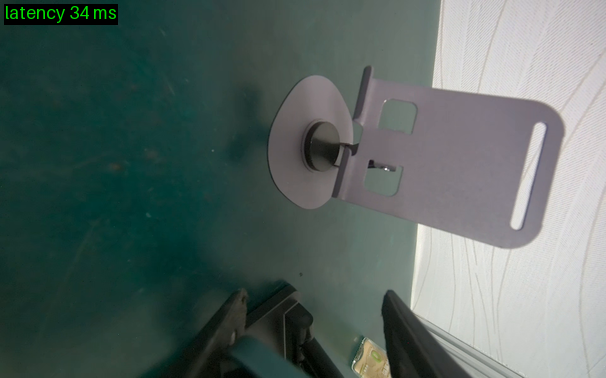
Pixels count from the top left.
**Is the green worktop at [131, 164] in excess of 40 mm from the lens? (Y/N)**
Y

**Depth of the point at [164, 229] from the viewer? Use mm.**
Close to 91 mm.

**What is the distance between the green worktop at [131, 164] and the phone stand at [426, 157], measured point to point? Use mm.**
My estimate is 119 mm.

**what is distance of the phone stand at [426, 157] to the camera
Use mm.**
96 mm, roughly.

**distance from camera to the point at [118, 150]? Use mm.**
75 mm or so.

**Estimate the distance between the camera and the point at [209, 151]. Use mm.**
Looks like 98 mm.

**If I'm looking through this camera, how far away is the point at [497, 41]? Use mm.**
The point at [497, 41] sits about 275 mm away.

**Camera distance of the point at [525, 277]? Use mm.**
The depth is 354 mm.

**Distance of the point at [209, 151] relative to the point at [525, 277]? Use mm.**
Somewhere around 504 mm.

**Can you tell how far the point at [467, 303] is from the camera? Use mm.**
Around 446 mm.

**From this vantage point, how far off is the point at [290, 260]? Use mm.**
The depth is 156 mm.

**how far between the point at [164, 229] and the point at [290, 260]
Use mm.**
Somewhere around 87 mm.

